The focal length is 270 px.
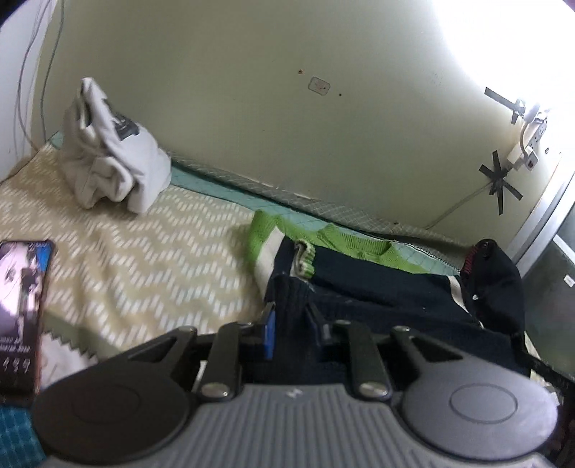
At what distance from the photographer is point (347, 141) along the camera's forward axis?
0.477 m

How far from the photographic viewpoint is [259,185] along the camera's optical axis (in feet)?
1.494

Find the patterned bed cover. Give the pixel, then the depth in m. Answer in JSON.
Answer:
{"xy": [144, 252], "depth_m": 0.242}

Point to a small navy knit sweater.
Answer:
[374, 288]

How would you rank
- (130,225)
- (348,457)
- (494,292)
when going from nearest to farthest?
(348,457)
(130,225)
(494,292)

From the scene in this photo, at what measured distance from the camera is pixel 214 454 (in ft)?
0.128

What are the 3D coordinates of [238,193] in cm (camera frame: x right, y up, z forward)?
(-8.8, 8.9, 43.2)

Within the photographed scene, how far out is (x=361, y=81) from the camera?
40.9cm

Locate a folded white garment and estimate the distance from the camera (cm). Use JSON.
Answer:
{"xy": [111, 158], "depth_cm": 22.6}

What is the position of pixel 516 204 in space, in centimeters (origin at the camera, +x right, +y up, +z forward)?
(65.7, 12.4, 56.8)

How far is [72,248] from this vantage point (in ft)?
0.666

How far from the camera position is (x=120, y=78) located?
1.156 feet

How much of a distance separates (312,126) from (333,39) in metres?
0.173

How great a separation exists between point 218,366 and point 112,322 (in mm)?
161

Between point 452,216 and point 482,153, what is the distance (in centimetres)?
17.8

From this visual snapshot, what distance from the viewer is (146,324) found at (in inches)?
7.36

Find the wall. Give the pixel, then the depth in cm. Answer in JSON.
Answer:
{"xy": [252, 108], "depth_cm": 42.8}

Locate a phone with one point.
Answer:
[22,306]

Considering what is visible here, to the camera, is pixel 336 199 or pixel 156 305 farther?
pixel 336 199

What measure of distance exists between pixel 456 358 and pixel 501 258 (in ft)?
1.822

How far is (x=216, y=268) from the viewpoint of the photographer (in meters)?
0.270

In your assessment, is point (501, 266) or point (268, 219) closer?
point (268, 219)
